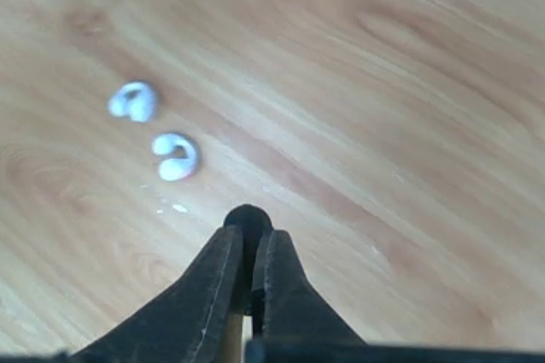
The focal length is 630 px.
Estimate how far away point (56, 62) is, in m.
0.39
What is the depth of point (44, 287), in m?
0.41
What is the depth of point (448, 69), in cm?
31.5
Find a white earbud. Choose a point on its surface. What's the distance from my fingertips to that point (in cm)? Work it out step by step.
Where the fingertips would meet: pixel (243, 241), depth ~ 14.9 cm
White earbud: pixel (177, 168), depth ~ 35.9 cm
Forward = object depth - fingertip depth = 35.9 - 14.9 = 21.0 cm
Right of the fingertips ~ -4.6 cm
Down from the fingertips ~ -1.6 cm
Distance = sqrt(forward**2 + right**2 + down**2) = sqrt(21.0**2 + (-4.6)**2 + (-1.6)**2) = 21.6 cm
